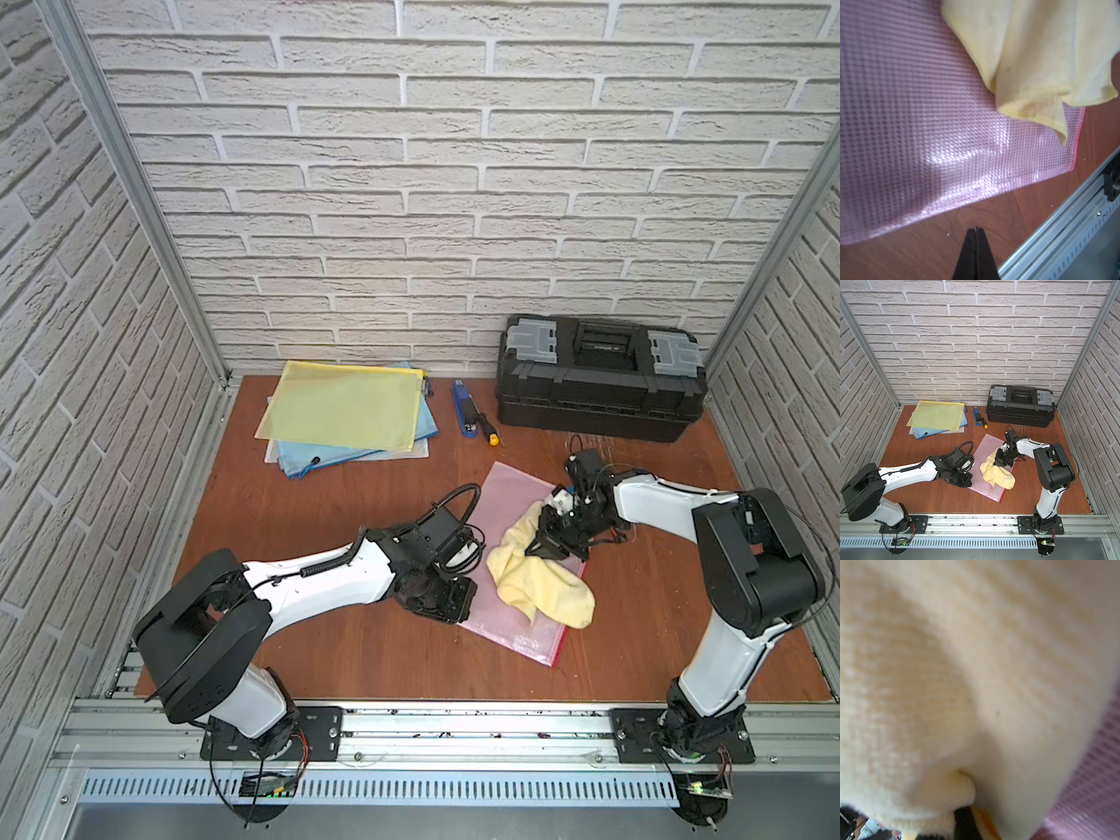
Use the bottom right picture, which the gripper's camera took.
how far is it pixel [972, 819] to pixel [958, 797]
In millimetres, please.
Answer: 12 millimetres
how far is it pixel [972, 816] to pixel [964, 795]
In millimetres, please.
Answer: 11 millimetres
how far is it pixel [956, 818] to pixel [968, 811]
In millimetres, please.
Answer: 6 millimetres
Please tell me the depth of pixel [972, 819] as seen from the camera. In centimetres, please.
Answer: 7.4 centimetres
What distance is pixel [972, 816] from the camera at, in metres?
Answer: 0.076 metres
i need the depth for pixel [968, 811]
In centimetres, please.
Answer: 7.7 centimetres
